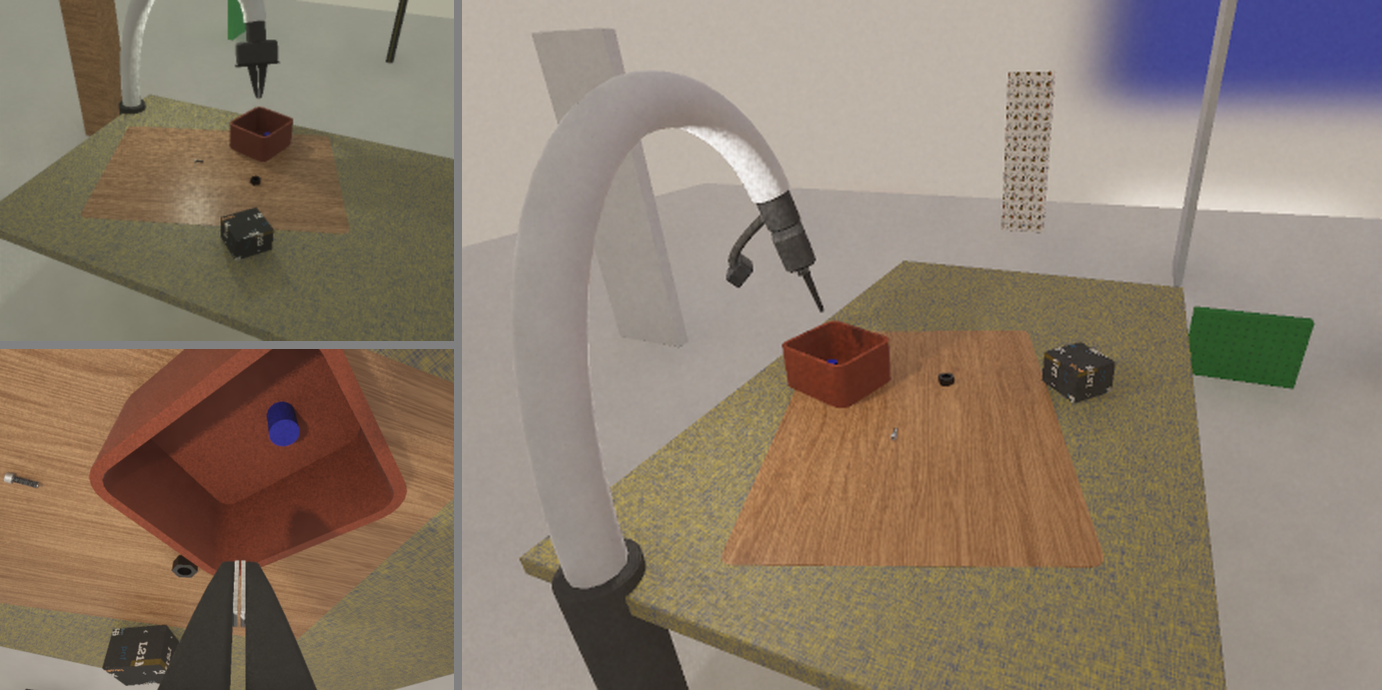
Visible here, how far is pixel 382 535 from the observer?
1.103 feet

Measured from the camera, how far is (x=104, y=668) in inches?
18.74

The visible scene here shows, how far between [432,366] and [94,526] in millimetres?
325

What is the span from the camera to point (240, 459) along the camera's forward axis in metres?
0.265

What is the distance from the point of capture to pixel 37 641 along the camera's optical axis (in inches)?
21.93

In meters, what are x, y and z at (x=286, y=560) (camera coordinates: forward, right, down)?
(0.374, 0.071, 0.048)

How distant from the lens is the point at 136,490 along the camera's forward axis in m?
0.214

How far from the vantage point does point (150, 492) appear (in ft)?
0.736

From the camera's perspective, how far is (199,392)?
145 millimetres

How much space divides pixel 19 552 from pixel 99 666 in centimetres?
36.9

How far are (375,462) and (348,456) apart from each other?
3.2 centimetres

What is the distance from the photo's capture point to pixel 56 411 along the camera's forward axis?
24.1cm

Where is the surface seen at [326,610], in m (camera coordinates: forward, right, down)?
(0.462, 0.144, 0.131)

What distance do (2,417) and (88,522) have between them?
0.120 meters

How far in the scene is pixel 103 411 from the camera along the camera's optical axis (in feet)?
0.786

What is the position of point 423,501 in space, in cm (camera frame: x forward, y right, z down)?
(29.9, 18.8, -1.8)

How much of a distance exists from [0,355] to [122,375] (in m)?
0.078

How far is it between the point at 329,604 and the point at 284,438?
308 mm
